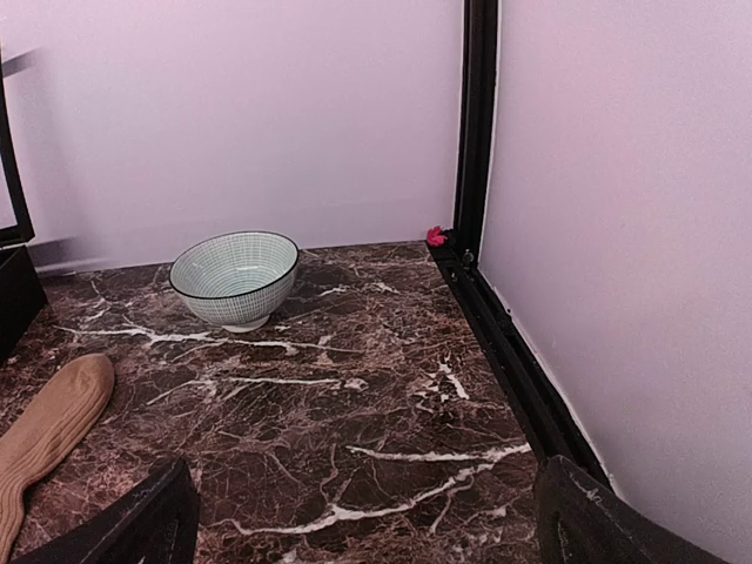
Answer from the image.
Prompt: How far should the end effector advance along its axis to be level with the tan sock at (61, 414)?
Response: Approximately 11.0 centimeters

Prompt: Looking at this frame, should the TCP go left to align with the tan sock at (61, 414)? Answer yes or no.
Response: Yes

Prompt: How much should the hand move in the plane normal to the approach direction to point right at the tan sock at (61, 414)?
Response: Left 23.6 centimeters; down 10.8 centimeters

